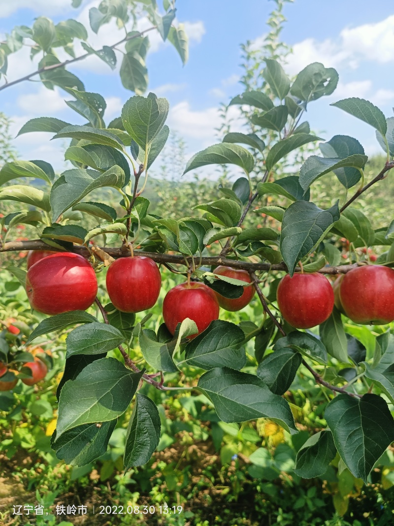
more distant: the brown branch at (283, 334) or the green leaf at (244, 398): brown branch
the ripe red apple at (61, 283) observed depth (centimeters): 42.0
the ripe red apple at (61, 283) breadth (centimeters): 6.4
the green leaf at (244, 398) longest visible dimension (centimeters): 8.2
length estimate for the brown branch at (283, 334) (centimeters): 16.2
